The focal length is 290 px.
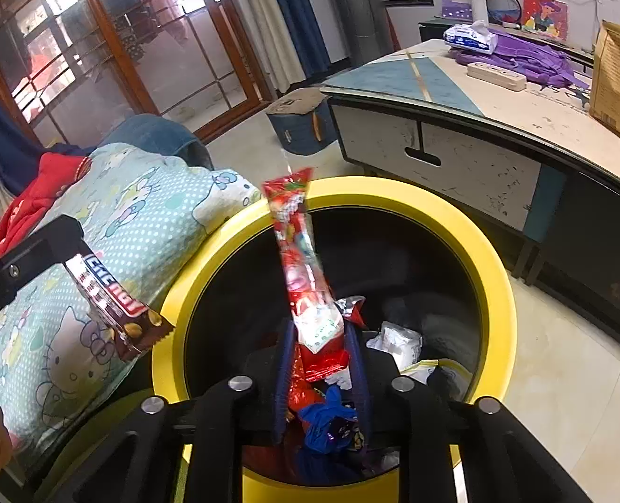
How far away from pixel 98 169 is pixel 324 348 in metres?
0.611

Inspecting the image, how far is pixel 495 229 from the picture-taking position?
0.641 m

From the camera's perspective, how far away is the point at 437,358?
0.933ft

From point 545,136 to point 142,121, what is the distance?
1447 millimetres

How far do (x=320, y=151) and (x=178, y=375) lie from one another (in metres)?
1.251

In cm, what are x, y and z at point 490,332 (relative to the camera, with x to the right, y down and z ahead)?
(10.6, 4.8, 14.1)

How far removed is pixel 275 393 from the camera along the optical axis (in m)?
0.076

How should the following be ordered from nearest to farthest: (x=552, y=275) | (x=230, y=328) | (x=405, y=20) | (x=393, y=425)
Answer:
(x=393, y=425), (x=230, y=328), (x=552, y=275), (x=405, y=20)

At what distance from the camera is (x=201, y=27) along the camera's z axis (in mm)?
1487

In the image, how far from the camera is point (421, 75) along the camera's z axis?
613mm

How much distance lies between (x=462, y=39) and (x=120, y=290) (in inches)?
37.77

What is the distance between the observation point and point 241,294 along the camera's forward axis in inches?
11.67

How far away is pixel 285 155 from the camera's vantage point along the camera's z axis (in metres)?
1.384

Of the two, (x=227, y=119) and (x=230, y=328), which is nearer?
(x=230, y=328)

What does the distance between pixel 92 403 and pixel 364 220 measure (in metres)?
0.321

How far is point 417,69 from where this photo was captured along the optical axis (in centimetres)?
65.4

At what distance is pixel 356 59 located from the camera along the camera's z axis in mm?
1908

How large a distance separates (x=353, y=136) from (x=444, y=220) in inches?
26.14

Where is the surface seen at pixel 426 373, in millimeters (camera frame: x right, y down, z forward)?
(128, 135, 280)

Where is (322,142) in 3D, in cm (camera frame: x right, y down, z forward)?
(5.6, -50.6, 127.3)

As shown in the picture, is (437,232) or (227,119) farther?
(227,119)

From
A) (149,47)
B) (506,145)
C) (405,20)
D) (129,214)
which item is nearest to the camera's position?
(129,214)

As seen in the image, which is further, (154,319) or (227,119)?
(227,119)
